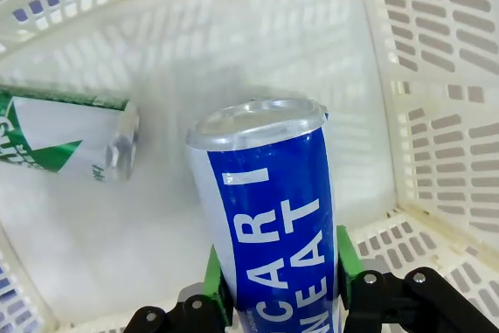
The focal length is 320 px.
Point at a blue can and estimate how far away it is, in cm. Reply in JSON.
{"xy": [270, 211], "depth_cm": 10.0}
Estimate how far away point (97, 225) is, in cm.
21.1
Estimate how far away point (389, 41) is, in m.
0.225
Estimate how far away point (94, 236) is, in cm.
21.1
